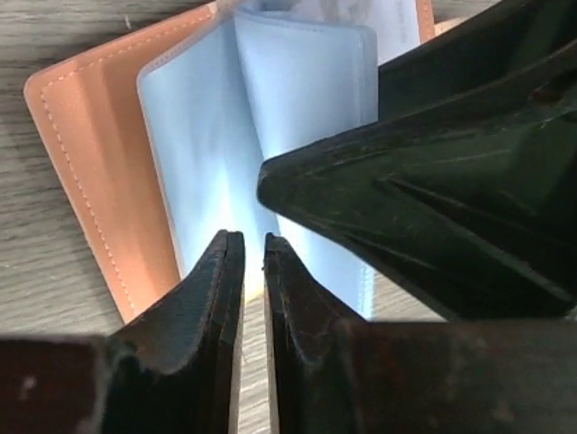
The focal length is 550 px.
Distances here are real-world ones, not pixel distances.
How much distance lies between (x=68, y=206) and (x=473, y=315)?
0.114 meters

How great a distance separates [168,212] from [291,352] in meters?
0.102

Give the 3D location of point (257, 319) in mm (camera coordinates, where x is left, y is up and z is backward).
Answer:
(12, -40, -220)

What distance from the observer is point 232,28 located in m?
0.164

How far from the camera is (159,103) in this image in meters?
0.149

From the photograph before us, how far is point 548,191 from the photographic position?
0.384 ft

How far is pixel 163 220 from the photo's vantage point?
0.170 metres

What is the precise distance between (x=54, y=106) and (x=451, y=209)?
0.104 meters

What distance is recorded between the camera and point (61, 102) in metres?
0.142

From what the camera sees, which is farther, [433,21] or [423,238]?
[433,21]

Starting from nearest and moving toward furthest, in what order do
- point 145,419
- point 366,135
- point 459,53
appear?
point 145,419 < point 366,135 < point 459,53

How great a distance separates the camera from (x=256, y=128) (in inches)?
6.70

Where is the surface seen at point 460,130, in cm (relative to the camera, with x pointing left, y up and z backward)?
(-3.5, 1.8, -11.2)

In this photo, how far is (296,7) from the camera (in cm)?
17.8

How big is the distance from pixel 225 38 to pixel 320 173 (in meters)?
0.059

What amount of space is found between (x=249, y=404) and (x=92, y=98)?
0.146 metres

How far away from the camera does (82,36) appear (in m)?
0.144

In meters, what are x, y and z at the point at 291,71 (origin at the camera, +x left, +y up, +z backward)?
(-0.001, 0.040, -0.147)

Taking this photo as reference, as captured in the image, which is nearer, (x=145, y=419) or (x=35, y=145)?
(x=145, y=419)

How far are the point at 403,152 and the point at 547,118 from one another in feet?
0.099

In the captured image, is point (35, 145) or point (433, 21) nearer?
point (35, 145)

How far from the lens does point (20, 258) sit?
0.154 meters

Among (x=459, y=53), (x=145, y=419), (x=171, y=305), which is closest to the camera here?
(x=145, y=419)
